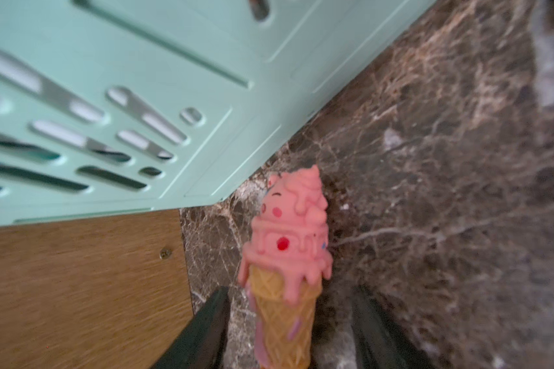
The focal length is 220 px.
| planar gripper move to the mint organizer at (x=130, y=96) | left 2 in; up 3 in |
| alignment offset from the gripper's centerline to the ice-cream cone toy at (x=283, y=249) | left 0 in; up 1 in |
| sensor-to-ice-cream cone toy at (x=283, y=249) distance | 3 in |
